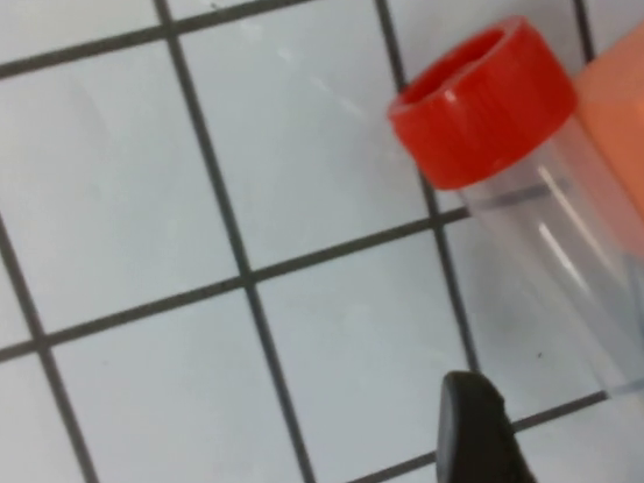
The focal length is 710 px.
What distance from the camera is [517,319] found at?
0.485ft

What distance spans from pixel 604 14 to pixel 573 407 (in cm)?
8.3

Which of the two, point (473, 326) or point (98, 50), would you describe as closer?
point (98, 50)

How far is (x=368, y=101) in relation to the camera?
0.136 m

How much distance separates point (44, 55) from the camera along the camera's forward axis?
0.406 ft

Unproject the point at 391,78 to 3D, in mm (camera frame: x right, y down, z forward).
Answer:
(13, -31, 136)

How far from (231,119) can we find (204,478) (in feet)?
0.229

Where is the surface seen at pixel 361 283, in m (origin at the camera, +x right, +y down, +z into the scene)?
(0.008, 0.008, 0.140)

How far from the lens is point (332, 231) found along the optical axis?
0.138 metres

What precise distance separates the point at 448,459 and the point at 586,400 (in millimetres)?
83

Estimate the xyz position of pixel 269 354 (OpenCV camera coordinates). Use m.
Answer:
(-0.010, 0.023, 0.141)

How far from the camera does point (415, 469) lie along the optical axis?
0.148 metres

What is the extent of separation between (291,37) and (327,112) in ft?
0.049

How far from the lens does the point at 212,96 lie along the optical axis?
0.130m

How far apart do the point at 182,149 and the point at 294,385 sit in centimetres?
5.1

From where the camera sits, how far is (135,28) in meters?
0.126

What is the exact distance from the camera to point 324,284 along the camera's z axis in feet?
0.453

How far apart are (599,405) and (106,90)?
4.75 inches

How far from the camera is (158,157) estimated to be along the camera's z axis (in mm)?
130
